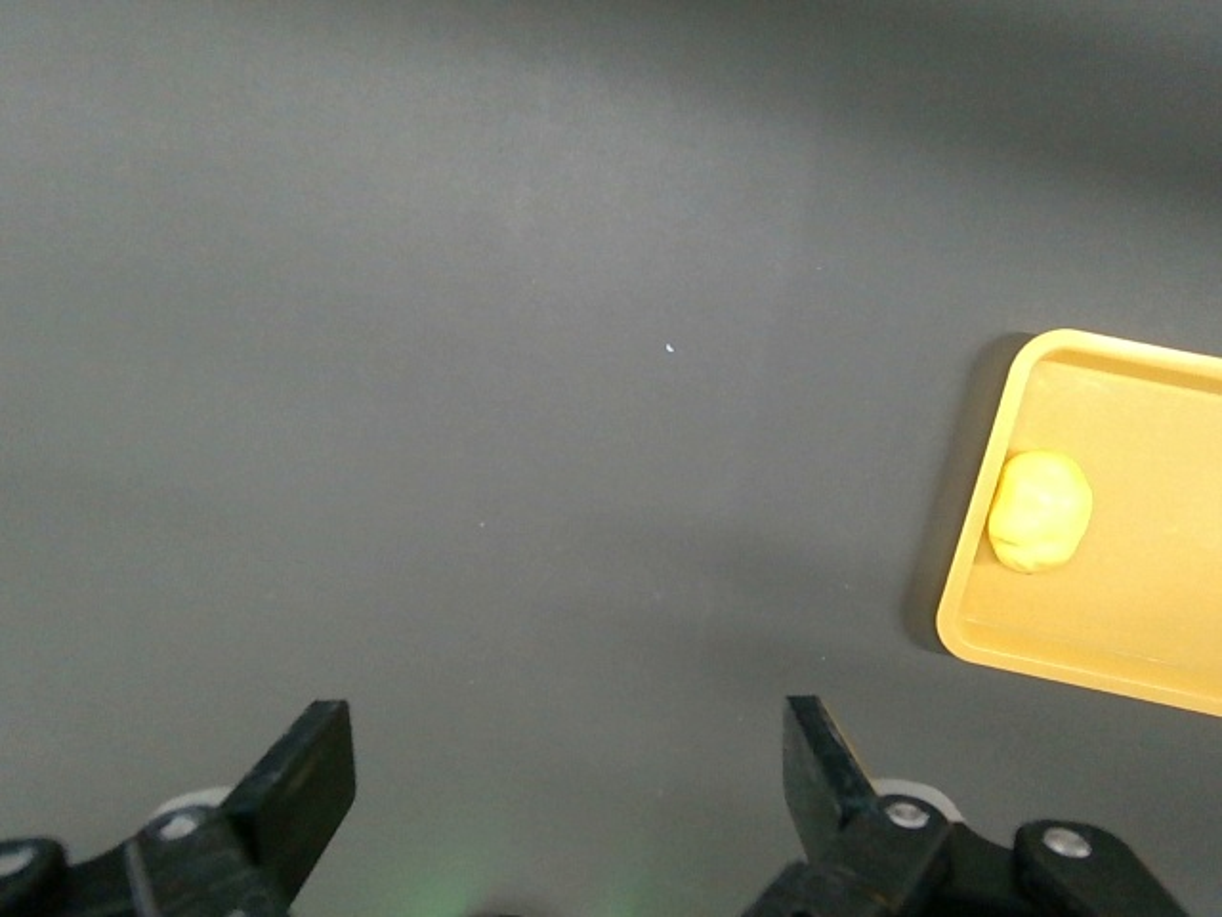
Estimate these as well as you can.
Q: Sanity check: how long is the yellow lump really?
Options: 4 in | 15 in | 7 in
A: 4 in
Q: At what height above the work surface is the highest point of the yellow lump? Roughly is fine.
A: 2 in
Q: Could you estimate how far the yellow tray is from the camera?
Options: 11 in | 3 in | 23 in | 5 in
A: 23 in
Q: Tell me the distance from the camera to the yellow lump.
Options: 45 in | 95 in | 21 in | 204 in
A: 21 in
